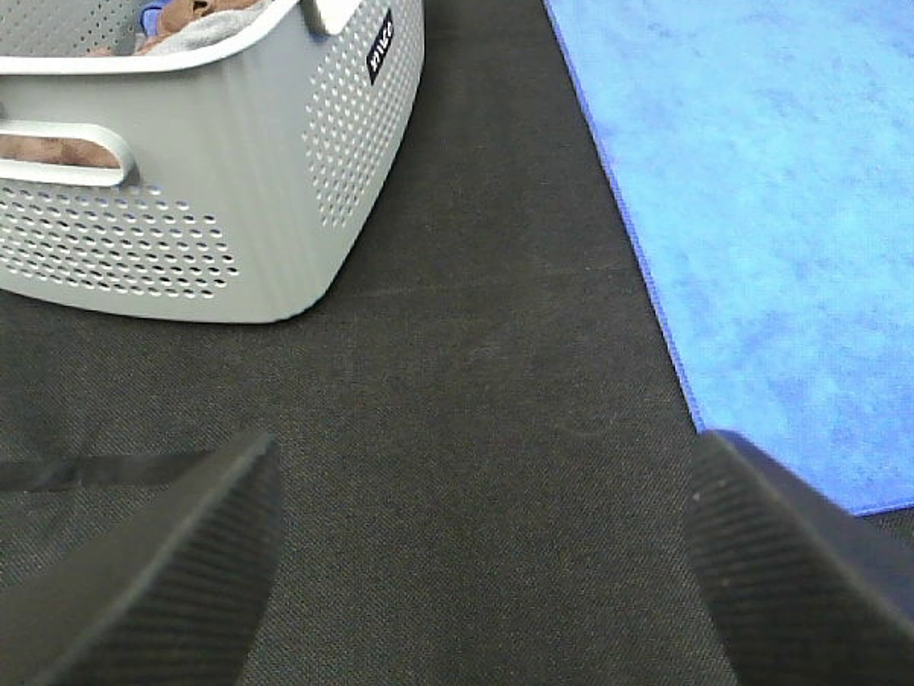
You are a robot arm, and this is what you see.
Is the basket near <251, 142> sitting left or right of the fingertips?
Left
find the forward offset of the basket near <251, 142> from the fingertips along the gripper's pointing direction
248 millimetres
